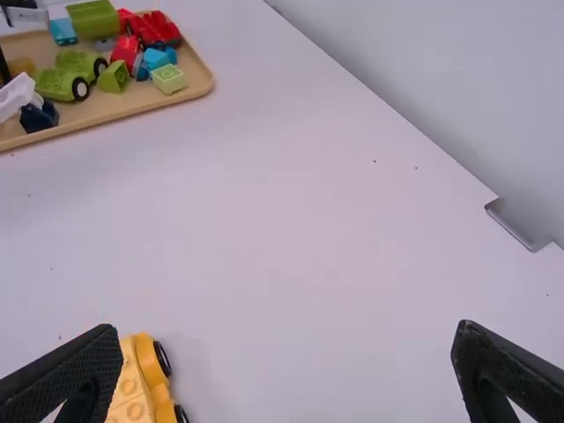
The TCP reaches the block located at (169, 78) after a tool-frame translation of 5.9 inches left, 1.5 inches up and 16.2 inches forward.
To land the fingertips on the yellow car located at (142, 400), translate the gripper 3.5 inches left, 4.8 inches down and 2.7 inches forward.
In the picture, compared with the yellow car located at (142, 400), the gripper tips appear higher.
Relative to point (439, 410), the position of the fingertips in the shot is higher.
